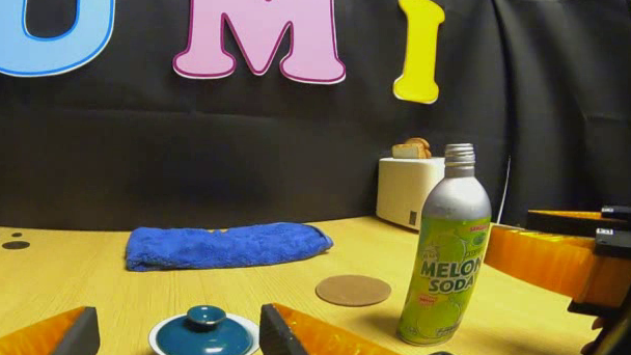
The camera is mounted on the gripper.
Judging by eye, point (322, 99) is 27.9 inches from the camera.
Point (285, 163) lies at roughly 28.0 inches from the camera.
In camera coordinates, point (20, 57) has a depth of 15.1 inches.
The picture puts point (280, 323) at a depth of 5.2 inches.
